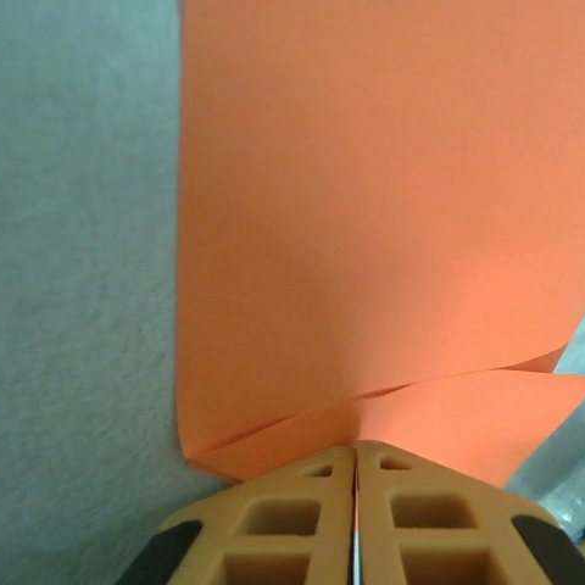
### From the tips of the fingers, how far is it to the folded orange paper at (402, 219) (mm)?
50

